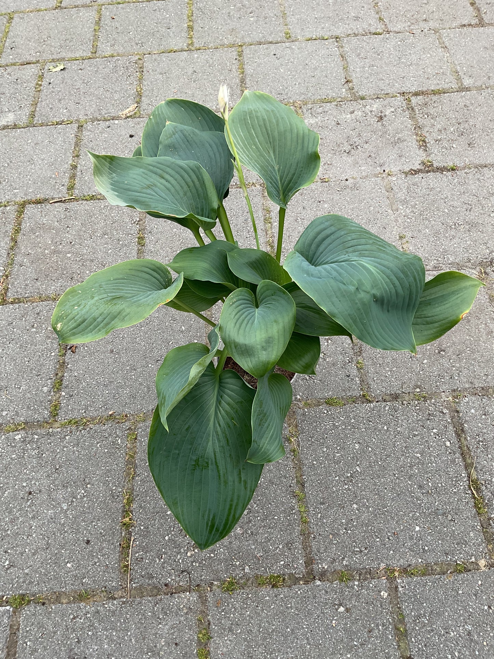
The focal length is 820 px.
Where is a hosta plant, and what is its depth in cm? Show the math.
Pixel: (247, 292)
Opposite edges: (224, 536), (253, 94)
Size in the image = sqrt((253 - 224)^2 + (536 - 94)^2) = 443 px
Actual size: about 45.0 cm
Depth = focal length * actual size / size in the image = 820 * 45.0 / 443 = 83.3 cm
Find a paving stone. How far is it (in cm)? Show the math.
Pixel: (373, 493)
Opposite edges: (297, 416), (477, 558)
Size in the image = sqrt((477 - 297)^2 + (558 - 416)^2) = 229 px
Actual size: about 27.5 cm
Depth = focal length * actual size / size in the image = 820 * 27.5 / 229 = 98.5 cm
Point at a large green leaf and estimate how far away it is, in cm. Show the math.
Pixel: (207, 456)
Opposite edges: (199, 547), (212, 365)
Size in the image = sqrt((212 - 199)^2 + (547 - 365)^2) = 182 px
Actual size: about 18.6 cm
Depth = focal length * actual size / size in the image = 820 * 18.6 / 182 = 83.8 cm
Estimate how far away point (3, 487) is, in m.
1.006
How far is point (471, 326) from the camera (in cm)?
111.6
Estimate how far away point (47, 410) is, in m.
1.067
